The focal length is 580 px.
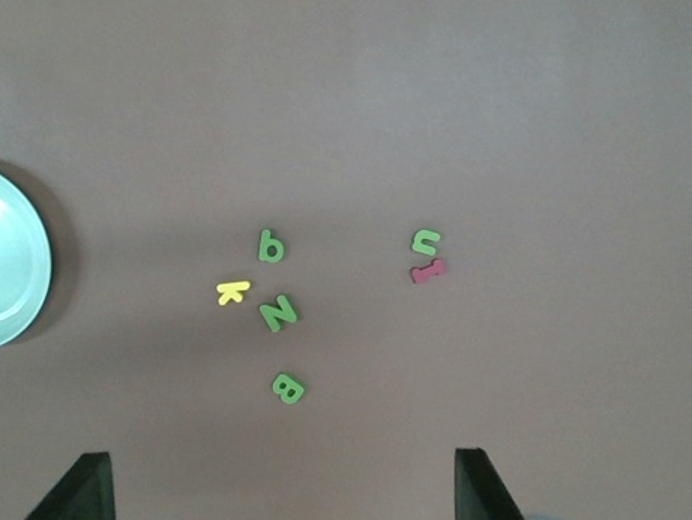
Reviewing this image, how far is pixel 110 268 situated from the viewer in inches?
23.32

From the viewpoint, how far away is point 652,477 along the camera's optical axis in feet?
2.065

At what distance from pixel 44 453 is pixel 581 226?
62.0 centimetres

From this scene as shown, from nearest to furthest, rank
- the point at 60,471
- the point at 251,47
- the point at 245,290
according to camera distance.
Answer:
the point at 251,47, the point at 245,290, the point at 60,471

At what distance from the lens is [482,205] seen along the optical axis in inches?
22.79

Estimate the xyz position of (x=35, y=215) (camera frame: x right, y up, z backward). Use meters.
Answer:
(-0.306, 0.044, -0.556)

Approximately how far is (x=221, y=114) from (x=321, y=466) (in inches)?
15.10

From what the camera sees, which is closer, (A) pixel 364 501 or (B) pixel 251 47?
(B) pixel 251 47

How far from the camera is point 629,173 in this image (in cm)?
57.2

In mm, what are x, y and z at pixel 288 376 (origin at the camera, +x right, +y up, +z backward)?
(-60, -122, -611)

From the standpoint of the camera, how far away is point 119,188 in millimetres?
578

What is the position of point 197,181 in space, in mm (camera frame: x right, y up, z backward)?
(-149, 79, -576)

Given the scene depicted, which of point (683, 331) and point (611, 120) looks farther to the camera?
point (683, 331)

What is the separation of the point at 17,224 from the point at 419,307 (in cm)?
42.0

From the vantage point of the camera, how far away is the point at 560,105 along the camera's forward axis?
561mm

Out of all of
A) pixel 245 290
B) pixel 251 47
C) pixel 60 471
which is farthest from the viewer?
pixel 60 471

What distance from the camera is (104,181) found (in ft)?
1.891

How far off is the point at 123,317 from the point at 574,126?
0.493 m

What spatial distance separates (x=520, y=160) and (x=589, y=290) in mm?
150

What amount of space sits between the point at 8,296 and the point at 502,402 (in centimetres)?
52.8

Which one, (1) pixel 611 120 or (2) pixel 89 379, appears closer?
(1) pixel 611 120

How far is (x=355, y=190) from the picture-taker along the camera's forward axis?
577 millimetres

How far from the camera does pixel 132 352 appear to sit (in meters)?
0.609
